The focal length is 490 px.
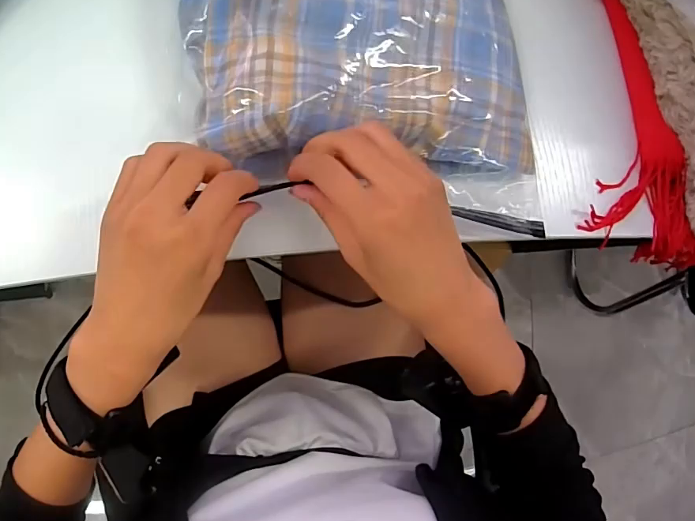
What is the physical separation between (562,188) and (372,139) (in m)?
0.189

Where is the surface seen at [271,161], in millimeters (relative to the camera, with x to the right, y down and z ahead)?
(-45, -62, 298)

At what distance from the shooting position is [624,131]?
37.9 centimetres

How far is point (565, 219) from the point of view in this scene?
362 millimetres

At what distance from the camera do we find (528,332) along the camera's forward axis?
114.4cm

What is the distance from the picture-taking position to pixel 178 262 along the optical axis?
208 mm

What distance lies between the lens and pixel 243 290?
54.7 centimetres

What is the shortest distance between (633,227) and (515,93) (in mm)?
160

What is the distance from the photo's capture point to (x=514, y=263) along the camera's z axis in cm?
115.7

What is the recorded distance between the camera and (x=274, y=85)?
26.2 centimetres

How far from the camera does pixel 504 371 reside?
292 mm

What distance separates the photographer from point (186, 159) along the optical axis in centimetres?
23.2

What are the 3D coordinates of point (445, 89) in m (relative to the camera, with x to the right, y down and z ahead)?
(0.071, -0.112, 0.306)

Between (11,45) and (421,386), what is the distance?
39.1cm

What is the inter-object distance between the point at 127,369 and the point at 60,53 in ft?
0.782

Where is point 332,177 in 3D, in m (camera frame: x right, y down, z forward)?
(-0.007, -0.042, 0.247)
